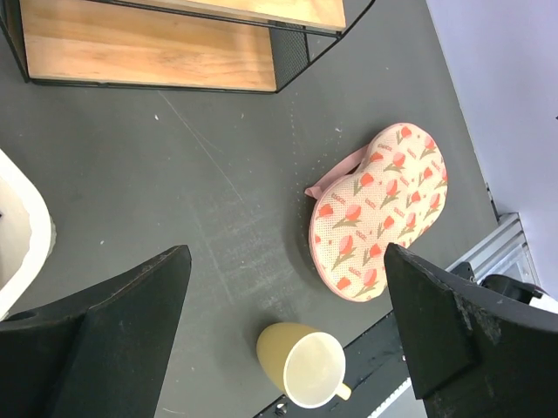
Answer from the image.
What is the true 3D distance from the yellow mug at (301,357) to the pink strap at (353,160)? Give it in millimetres. A rough figure will do. Reply in plain English. Answer: Roughly 304 millimeters.
How wide should I open the fingers to get around the bag? Give it in millimetres. A rough figure will do. Reply in plain English. Answer: roughly 178 millimeters
What is the distance between the camera and the pink strap? Give it in millimetres. A rough figure will do. Reply in plain English. Answer: I'd say 546 millimeters.
